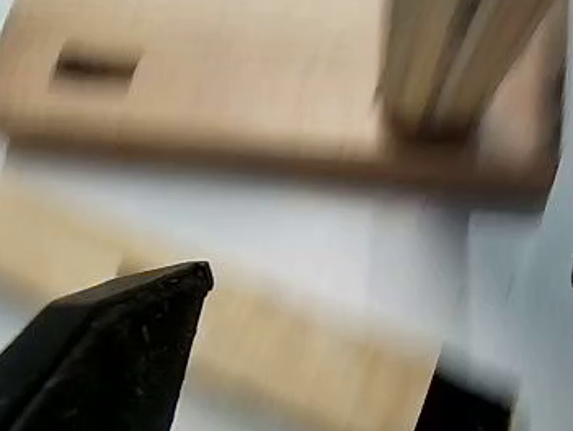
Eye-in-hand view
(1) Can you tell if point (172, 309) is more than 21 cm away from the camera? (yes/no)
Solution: No.
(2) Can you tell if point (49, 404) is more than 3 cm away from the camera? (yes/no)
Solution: Yes.
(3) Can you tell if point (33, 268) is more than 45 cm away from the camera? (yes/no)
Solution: No.
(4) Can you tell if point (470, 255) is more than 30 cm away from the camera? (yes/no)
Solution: No.
